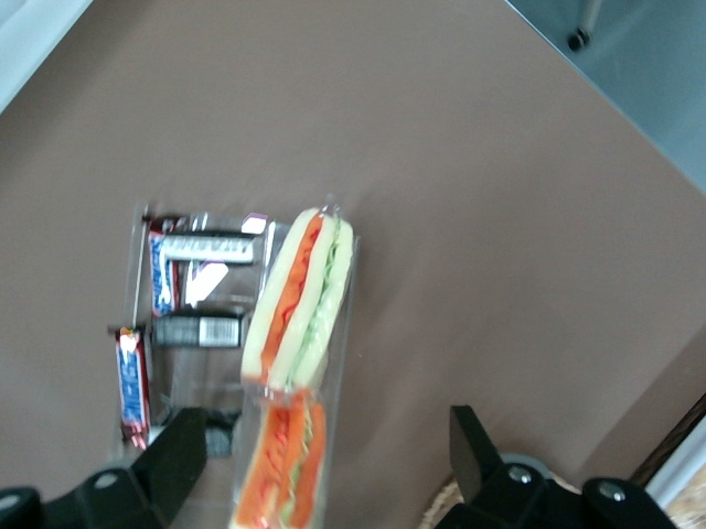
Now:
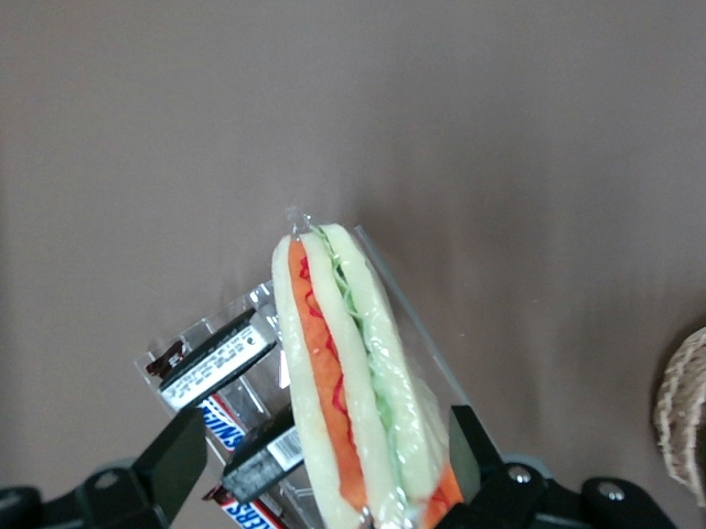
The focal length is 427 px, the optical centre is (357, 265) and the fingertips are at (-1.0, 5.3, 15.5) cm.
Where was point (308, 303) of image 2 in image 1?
[304, 254]
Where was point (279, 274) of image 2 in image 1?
[298, 227]
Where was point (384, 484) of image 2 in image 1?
[285, 367]
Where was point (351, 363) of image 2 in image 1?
[306, 301]
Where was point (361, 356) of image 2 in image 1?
[314, 301]
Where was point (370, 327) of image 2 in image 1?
[330, 291]
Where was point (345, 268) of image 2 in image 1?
[338, 252]
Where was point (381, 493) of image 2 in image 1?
[280, 370]
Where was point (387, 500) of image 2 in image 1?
[282, 374]
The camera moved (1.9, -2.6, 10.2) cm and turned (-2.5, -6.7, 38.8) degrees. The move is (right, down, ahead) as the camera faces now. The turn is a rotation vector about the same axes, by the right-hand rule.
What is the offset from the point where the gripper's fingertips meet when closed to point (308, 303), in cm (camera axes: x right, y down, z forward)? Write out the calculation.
Same point in image 1: (304, 254)
Lens distortion: small
Corrected for the turn = (304, 254) rotated by (2.5, 6.7, -38.8) degrees = (349, 256)
Parallax in y = 256 - 303 = -47 px
Pixels from centre = 256 - 265 = -9 px
Depth = (focal length * move down - pixels from centre * move ahead) / parallax = (427 * (-2.6) - (-9) * 10.2) / (-47) = (-1110.2 - (-91.8)) / (-47) = -1018.4 / (-47) = 21.7 cm
Right of the camera = (x - centre x) * depth / focal length = (308 - 357) * 21.7 / 427 = -2.5 cm
Down from the camera = (y - centre y) * depth / focal length = (303 - 265) * 21.7 / 427 = 1.9 cm
Offset = (right, down, depth) - fingertips = (-2.5, 1.9, 21.7) - (-1.0, 5.3, 15.5) = (-1.5, -3.4, 6.2) cm
Would the fingertips close on that exact spot? no
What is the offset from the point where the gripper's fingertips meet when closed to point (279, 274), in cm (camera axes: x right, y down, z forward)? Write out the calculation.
Same point in image 1: (298, 227)
Lens distortion: small
Corrected for the turn = (298, 227) rotated by (2.5, 6.7, -38.8) degrees = (328, 239)
Parallax in x = 328 - 279 = 49 px
Pixels from centre = 328 - 357 = -29 px
Depth = (focal length * move right - pixels from centre * move ahead) / parallax = (427 * 1.9 - (-29) * 10.2) / 49 = (811.3 - (-295.8)) / 49 = 1107.1 / 49 = 22.6 cm
Right of the camera = (x - centre x) * depth / focal length = (279 - 357) * 22.6 / 427 = -4.1 cm
Down from the camera = (y - centre y) * depth / focal length = (274 - 265) * 22.6 / 427 = 0.5 cm
Offset = (right, down, depth) - fingertips = (-4.1, 0.5, 22.6) - (-1.0, 5.3, 15.5) = (-3.1, -4.8, 7.1) cm
Would the fingertips close on that exact spot? no
